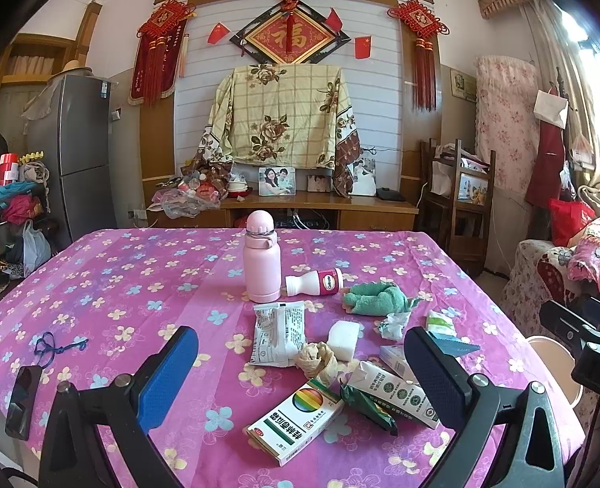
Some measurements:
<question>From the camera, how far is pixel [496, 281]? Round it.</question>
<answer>Maybe 1.3 m.</answer>
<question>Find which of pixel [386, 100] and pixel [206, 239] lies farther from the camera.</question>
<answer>That's pixel [386, 100].</answer>
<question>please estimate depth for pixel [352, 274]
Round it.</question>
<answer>About 0.6 m from the camera.</answer>
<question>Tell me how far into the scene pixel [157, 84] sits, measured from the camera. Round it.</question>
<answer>Roughly 1.3 m from the viewpoint.</answer>
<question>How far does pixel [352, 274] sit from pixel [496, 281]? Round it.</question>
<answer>About 1.5 m apart.</answer>
